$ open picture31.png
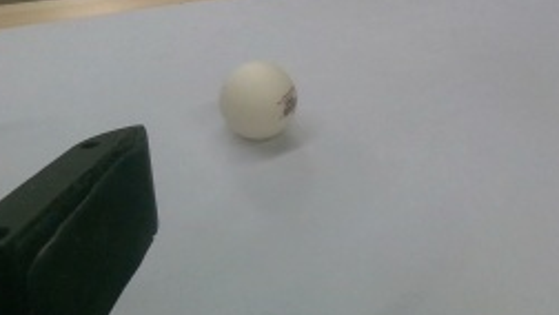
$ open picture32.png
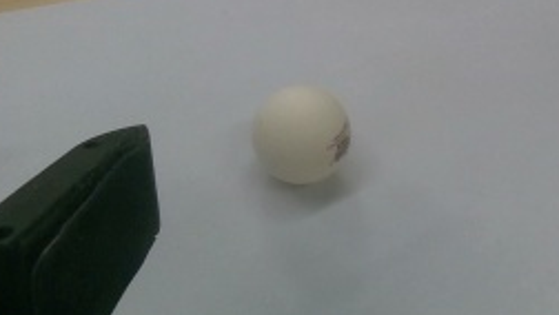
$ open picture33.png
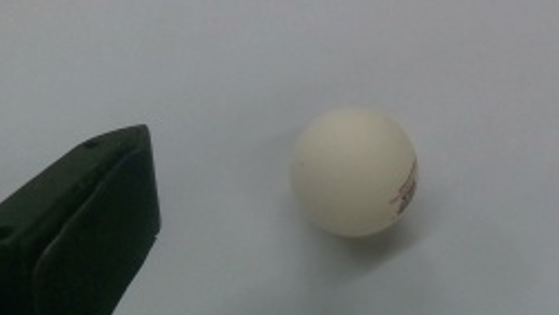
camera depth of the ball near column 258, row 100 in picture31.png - 23 cm
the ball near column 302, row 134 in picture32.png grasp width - 4 cm
